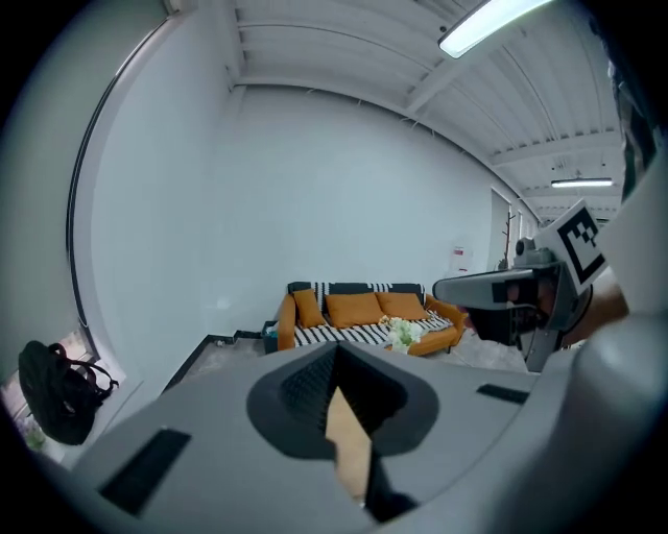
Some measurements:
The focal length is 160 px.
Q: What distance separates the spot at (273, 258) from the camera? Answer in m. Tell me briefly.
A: The spot at (273, 258) appears at a camera distance of 1.416 meters.
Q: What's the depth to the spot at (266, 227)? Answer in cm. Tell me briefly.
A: Relative to the camera, the spot at (266, 227) sits at a depth of 135.0 centimeters.
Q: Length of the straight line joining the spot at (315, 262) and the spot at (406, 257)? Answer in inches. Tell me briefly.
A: The spot at (315, 262) and the spot at (406, 257) sit about 41.6 inches from each other.
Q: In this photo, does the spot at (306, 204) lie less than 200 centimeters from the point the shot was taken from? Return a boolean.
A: true
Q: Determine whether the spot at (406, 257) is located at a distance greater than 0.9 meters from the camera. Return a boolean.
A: true
